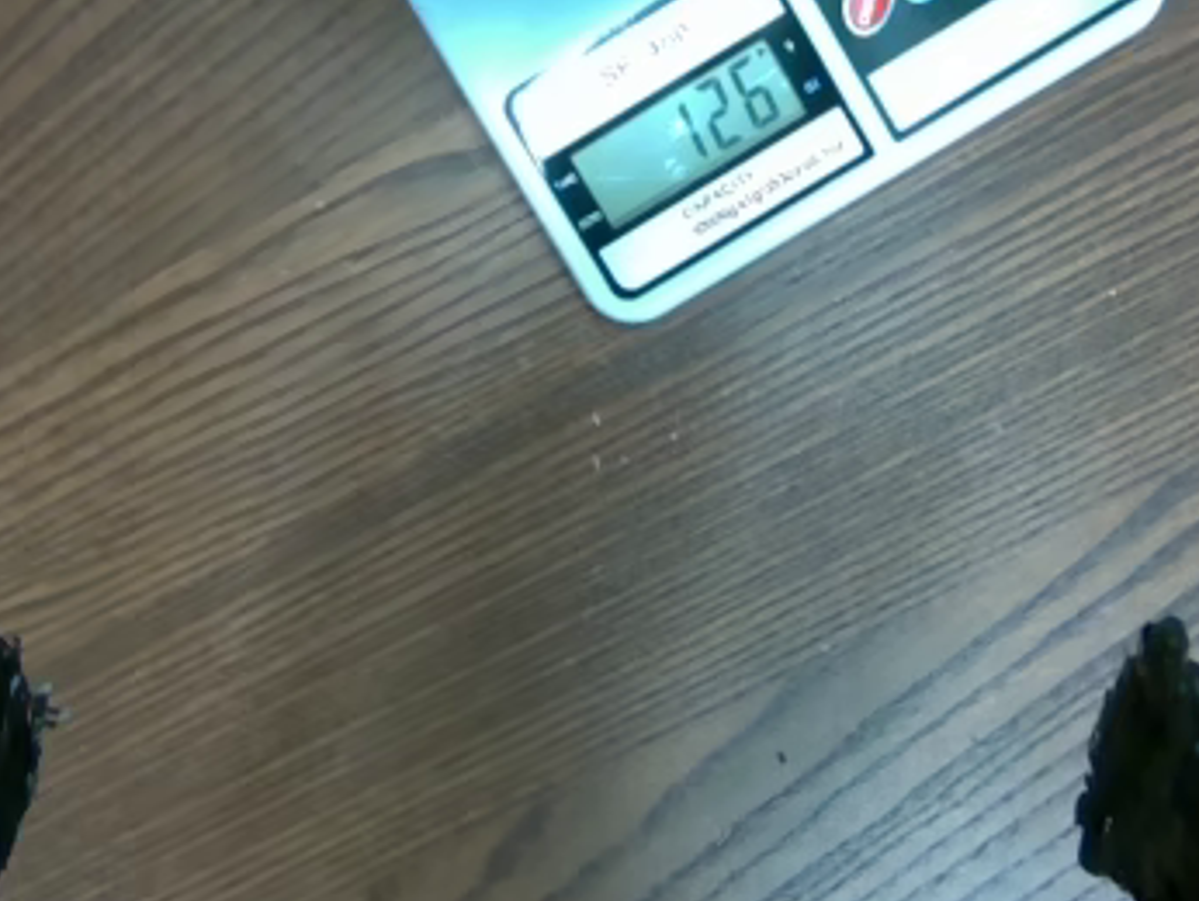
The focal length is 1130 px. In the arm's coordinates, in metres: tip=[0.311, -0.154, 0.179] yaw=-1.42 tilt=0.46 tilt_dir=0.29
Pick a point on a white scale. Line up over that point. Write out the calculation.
White scale: pixel (729, 29)
Spot straight below the gripper: (628, 438)
Offset right in the picture ≈ 0.023 m
Offset up in the picture ≈ 0.097 m
Picture right, in the arm's axes = (cos(yaw), sin(yaw)) = (cos(-1.42), sin(-1.42)) = (0.150, -0.989)
Picture up, in the arm's axes = (-sin(yaw), cos(yaw)) = (0.989, 0.150)
Move = offset right * picture right + offset up * picture up = 0.023 * (0.150, -0.989) + 0.097 * (0.989, 0.150) = (0.099, -0.008) m
Target = tip + move = (0.311, -0.154) + (0.099, -0.008) = (0.410, -0.162) m
Length of the move = sqrt(0.099^2 + (-0.008)^2) = 0.099 m
Lined up to begin with (within 0.02 m)? 0.099 >= 0.02, so no
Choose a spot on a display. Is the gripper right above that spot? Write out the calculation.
Display: pixel (705, 126)
Spot straight below the gripper: (628, 438)
Offset right in the picture ≈ 0.017 m
Offset up in the picture ≈ 0.075 m
Picture right, in the arm's axes = (cos(yaw), sin(yaw)) = (cos(-1.42), sin(-1.42)) = (0.150, -0.989)
Picture up, in the arm's axes = (-sin(yaw), cos(yaw)) = (0.989, 0.150)
Move = offset right * picture right + offset up * picture up = 0.017 * (0.150, -0.989) + 0.075 * (0.989, 0.150) = (0.077, -0.006) m
Target = tip + move = (0.311, -0.154) + (0.077, -0.006) = (0.388, -0.160) m
Length of the move = sqrt(0.077^2 + (-0.006)^2) = 0.077 m
Lined up (within 0.02 m)? 0.077 >= 0.02, so no
